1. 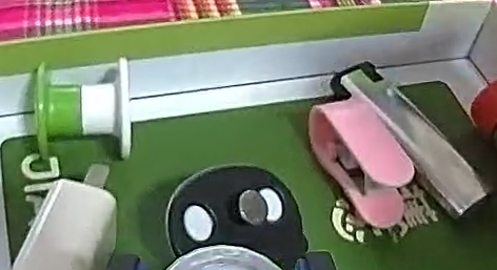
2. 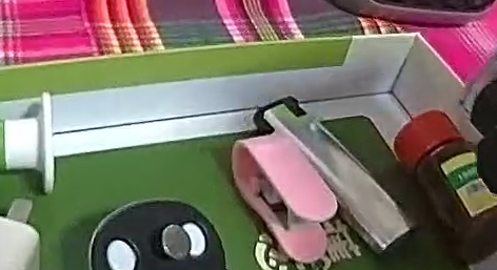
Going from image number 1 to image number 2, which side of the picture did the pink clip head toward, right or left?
left
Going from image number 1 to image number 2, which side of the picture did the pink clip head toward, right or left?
left
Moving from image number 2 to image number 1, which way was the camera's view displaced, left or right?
left
